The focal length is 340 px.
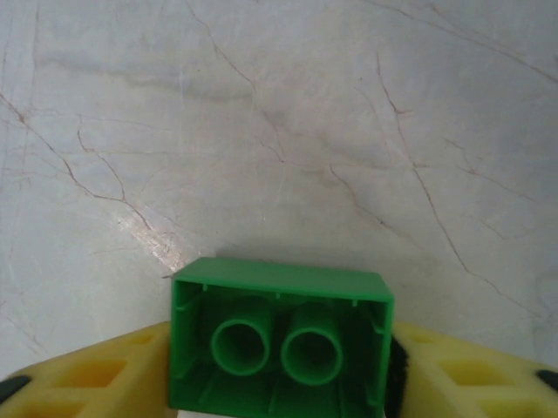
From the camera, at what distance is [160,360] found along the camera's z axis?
0.078 meters

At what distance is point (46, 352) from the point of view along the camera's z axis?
10.8 centimetres

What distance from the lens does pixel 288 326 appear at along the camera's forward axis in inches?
3.19

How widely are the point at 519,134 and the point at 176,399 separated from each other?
0.106m

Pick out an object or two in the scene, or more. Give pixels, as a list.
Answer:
- green brick [279, 335]

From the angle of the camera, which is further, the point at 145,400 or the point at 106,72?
the point at 106,72

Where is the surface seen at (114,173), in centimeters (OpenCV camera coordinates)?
(-4.7, -1.1, 10.0)

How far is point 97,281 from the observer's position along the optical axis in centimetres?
10.4

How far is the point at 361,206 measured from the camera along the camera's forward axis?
92mm

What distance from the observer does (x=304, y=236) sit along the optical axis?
9.4cm

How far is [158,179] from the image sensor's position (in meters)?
0.099

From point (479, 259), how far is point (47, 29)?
0.450 ft

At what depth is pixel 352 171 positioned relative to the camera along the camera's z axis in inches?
3.59

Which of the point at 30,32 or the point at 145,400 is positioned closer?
the point at 145,400

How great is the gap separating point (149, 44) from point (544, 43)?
102 millimetres

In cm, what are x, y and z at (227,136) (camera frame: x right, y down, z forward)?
(-1.3, -2.0, 9.5)

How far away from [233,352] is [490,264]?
6.9cm
